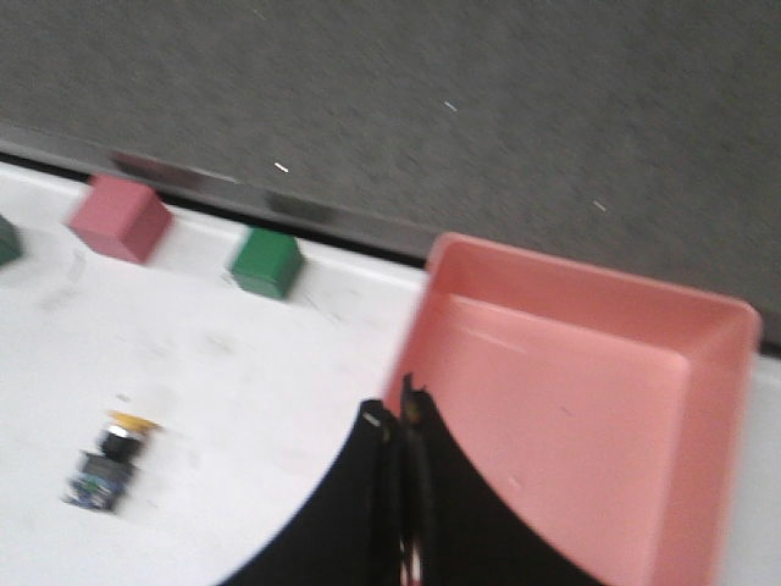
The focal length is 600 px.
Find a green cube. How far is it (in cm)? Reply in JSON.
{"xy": [266, 265], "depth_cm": 53.4}
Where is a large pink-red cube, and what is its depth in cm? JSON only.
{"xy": [123, 219], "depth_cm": 55.3}
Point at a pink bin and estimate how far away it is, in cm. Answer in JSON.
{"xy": [587, 385], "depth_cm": 51.5}
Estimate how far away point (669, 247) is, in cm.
47.1
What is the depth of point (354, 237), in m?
0.553
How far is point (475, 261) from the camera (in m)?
0.489
